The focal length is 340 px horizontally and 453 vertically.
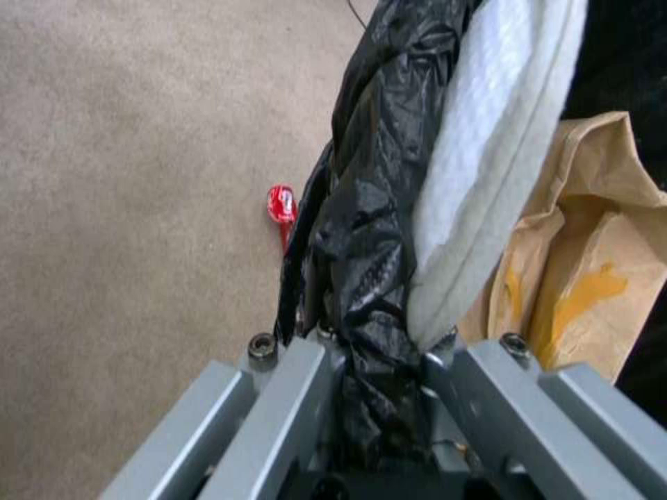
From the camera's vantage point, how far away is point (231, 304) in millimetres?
581

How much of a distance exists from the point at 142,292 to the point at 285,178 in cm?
36.2

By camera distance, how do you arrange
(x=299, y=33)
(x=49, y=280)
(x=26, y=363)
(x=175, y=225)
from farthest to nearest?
(x=299, y=33) → (x=175, y=225) → (x=49, y=280) → (x=26, y=363)

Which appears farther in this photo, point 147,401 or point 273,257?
point 273,257

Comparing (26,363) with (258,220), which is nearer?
(26,363)

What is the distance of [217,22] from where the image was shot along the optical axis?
938 mm

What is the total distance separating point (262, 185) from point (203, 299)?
25.1 centimetres

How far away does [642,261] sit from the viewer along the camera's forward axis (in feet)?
0.496

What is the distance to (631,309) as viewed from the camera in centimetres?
15.1

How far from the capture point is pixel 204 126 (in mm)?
739

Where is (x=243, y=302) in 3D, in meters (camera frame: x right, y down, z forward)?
(-0.158, 0.071, 0.593)

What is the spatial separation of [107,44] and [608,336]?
2.937 feet

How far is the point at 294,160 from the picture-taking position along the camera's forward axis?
32.62 inches

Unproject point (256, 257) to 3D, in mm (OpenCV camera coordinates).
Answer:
(-148, 13, 649)

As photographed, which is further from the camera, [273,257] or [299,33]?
[299,33]

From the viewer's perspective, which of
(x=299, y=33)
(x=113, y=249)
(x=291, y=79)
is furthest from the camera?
(x=299, y=33)

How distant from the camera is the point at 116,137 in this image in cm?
62.2

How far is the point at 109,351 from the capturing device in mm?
465

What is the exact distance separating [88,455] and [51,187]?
12.68 inches

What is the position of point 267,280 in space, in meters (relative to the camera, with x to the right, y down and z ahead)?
(-0.124, 0.046, 0.637)

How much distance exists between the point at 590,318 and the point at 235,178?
657mm

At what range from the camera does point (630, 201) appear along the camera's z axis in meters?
0.148

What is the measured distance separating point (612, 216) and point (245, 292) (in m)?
0.536
